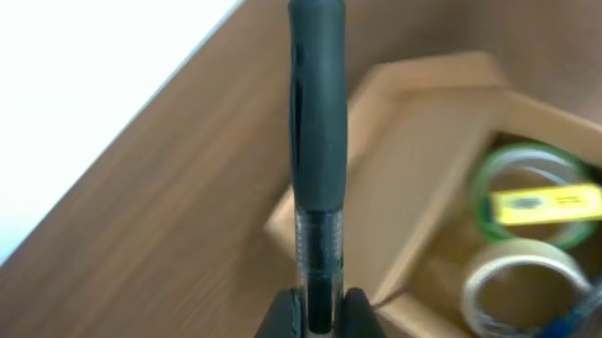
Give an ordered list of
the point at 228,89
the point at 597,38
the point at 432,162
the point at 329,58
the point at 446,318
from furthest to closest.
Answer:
1. the point at 228,89
2. the point at 597,38
3. the point at 446,318
4. the point at 432,162
5. the point at 329,58

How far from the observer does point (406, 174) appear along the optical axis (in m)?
0.329

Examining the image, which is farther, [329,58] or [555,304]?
[555,304]

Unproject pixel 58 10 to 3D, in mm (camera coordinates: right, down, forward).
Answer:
(-225, -148, 387)

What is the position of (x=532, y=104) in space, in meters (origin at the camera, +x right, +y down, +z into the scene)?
(0.172, -0.048, 0.286)

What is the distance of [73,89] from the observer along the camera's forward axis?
1.450 ft

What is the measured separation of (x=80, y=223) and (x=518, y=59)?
52.7 cm

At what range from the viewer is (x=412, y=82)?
1.299 ft

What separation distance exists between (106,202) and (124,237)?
0.052 metres

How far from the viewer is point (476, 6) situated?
0.432 m

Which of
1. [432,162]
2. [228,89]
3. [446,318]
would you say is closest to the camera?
[432,162]

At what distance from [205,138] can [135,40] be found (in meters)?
0.133

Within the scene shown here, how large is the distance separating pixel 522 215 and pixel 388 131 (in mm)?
143

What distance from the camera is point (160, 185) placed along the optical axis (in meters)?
0.478

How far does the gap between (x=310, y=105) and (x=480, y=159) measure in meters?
0.332

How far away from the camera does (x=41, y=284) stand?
1.586 feet

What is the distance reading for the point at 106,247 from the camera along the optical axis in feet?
1.552

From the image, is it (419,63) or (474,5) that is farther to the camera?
(474,5)

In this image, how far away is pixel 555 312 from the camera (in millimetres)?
319

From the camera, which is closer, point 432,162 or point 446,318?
point 432,162

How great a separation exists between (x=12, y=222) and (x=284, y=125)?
336mm

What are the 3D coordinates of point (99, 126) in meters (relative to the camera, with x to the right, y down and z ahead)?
(-0.238, -0.051, 0.491)

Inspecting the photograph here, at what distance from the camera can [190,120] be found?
0.494 metres
